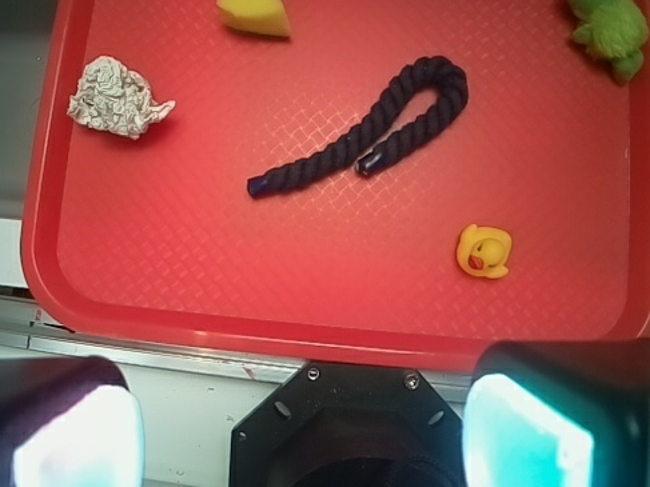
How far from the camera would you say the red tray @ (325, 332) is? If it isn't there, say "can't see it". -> about 281 millimetres
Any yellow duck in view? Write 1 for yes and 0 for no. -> 1
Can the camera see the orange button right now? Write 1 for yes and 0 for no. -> 0
